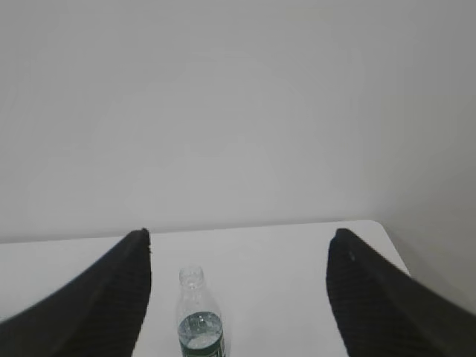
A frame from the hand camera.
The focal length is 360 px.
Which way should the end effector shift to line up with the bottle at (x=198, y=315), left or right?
Left.

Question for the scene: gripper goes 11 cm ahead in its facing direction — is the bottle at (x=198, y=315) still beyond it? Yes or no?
Yes.

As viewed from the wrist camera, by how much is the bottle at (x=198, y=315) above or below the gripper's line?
Down by 29.2 cm.

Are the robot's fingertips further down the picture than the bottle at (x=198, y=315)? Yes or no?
No.

